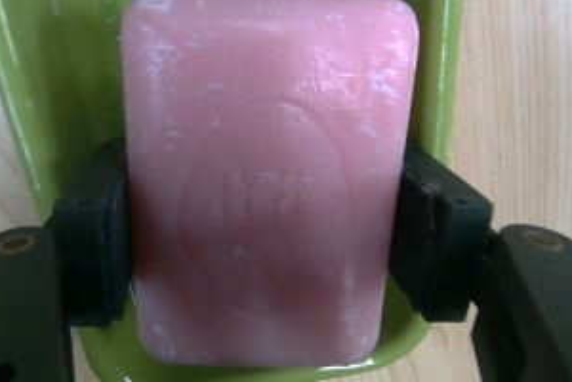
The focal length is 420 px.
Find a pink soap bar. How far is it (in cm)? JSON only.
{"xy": [267, 73], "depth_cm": 6.8}
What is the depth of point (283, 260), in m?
0.078
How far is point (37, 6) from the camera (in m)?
0.083
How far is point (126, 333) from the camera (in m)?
0.118
